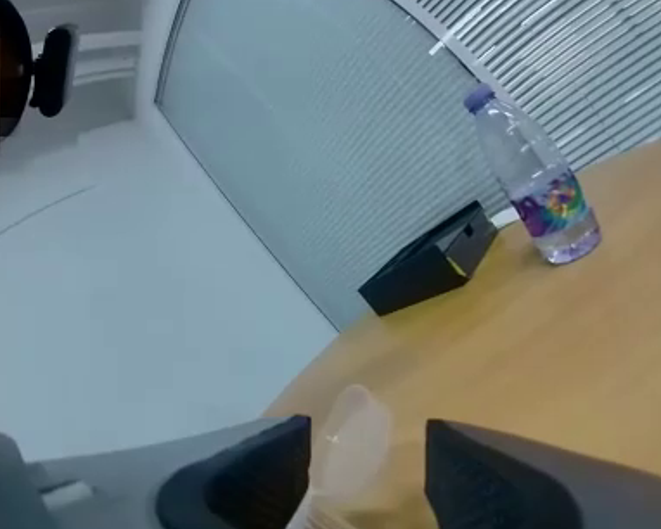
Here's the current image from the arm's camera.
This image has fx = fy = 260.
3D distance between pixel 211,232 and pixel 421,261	48.6 in
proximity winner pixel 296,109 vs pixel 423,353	pixel 423,353
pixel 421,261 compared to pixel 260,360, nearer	pixel 421,261
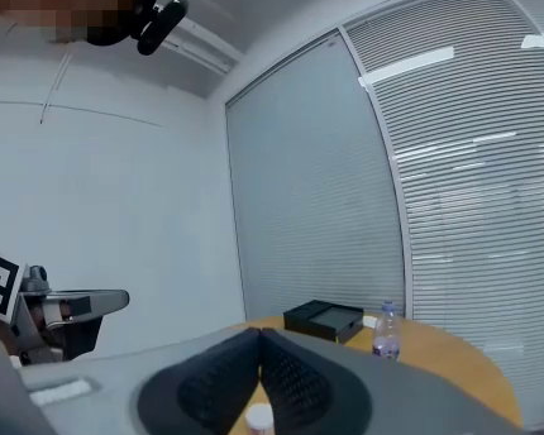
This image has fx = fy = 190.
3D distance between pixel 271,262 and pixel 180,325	32.3 in
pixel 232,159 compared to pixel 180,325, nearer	pixel 180,325
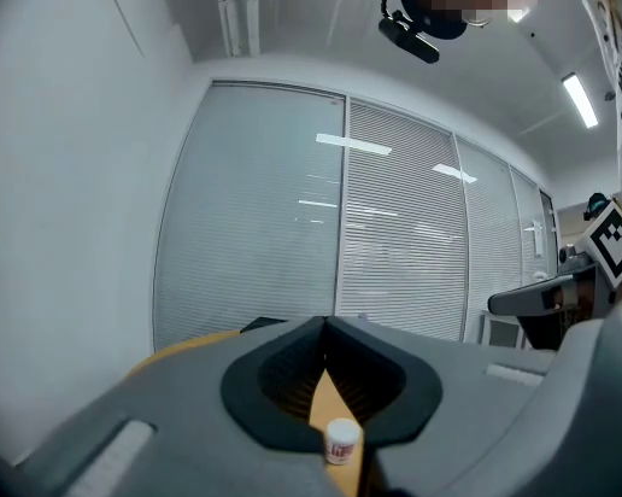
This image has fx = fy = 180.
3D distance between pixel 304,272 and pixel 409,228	30.8 in
